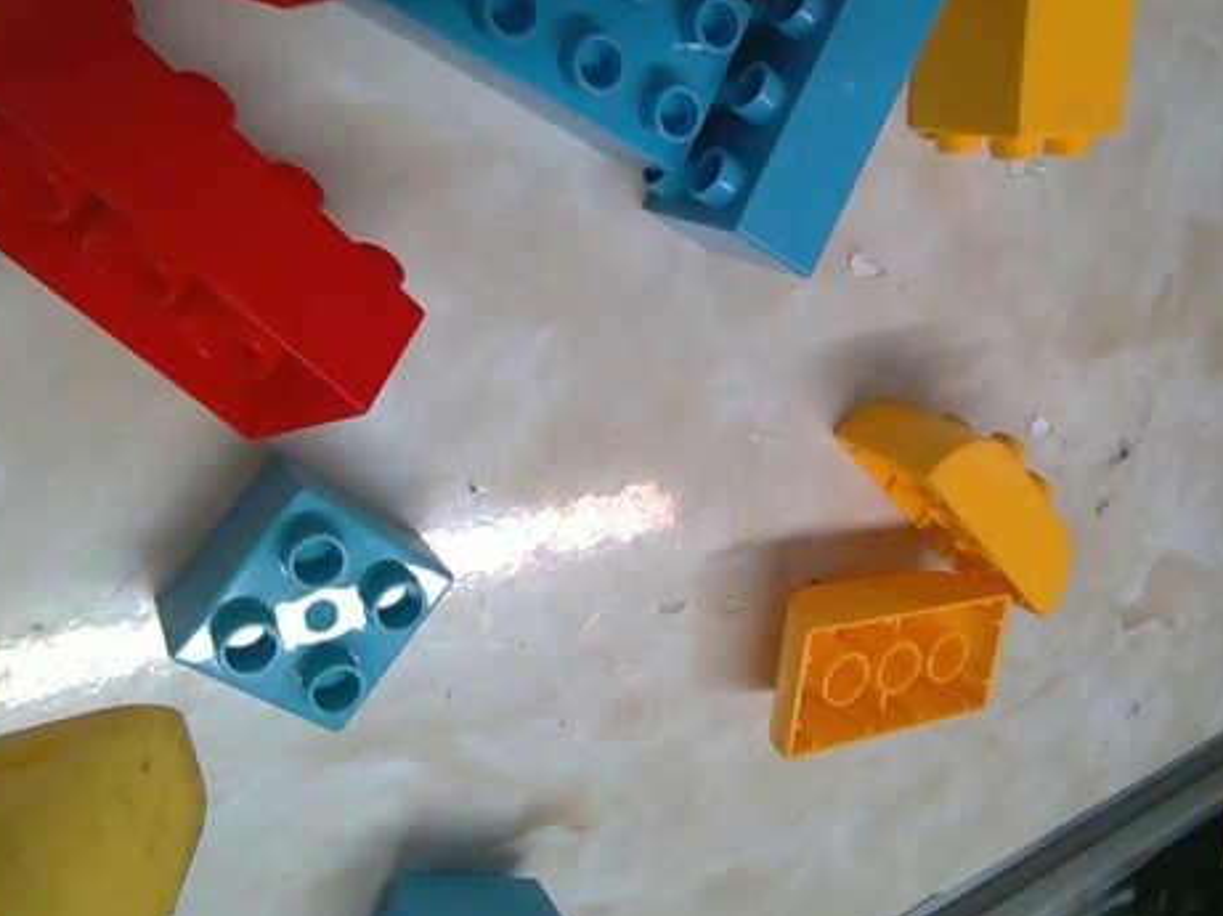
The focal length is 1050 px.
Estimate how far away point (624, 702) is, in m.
0.226
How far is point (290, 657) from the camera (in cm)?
16.3
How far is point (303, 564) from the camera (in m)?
0.160
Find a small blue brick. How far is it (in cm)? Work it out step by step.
Position in the image: (306, 593)
Opposite edges: (234, 683), (367, 507)
Apparent span = √((367 − 234)² + (683 − 507)²) = 221 px
True span ≈ 3.2 cm
Depth = focal length × true span / apparent span = 1050 × 3.2 / 221 = 15.2 cm
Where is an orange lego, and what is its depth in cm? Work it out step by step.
Position in the image: (890, 651)
Opposite edges: (878, 576), (897, 731)
Apparent span = √((897 − 878)² + (731 − 576)²) = 156 px
True span ≈ 3.7 cm
Depth = focal length × true span / apparent span = 1050 × 3.7 / 156 = 24.9 cm
